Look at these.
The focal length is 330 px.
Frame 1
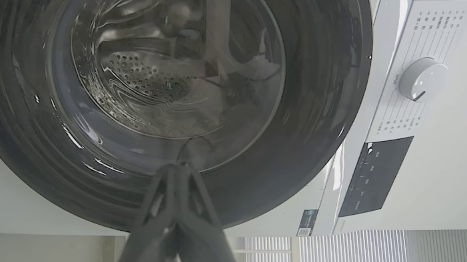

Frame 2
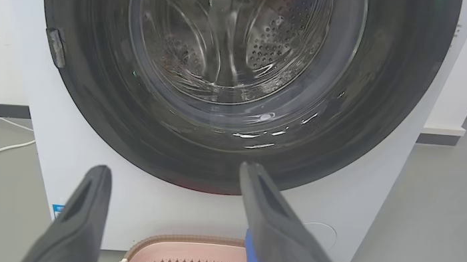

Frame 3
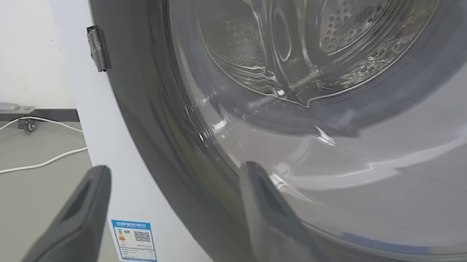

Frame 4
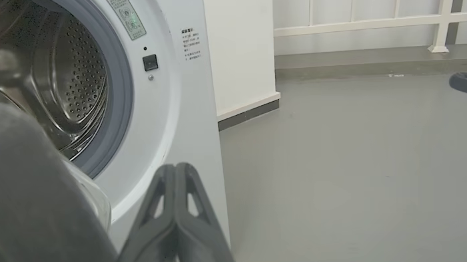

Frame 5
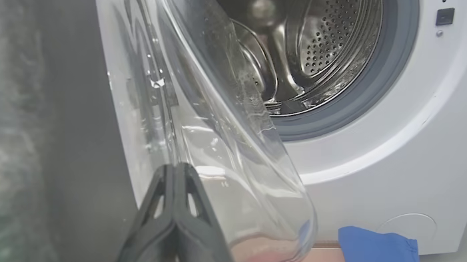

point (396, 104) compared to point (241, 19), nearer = Point (396, 104)
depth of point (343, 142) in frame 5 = 0.569 m
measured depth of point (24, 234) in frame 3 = 0.664 m
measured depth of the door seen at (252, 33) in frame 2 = 0.481 m
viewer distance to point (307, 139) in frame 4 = 1.219 m
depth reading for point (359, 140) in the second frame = 0.481 m
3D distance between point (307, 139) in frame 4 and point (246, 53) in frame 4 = 0.402 m
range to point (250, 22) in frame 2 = 0.471 m
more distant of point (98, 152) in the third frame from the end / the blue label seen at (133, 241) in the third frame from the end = The blue label seen at (133, 241) in the third frame from the end
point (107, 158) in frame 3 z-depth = 0.448 m
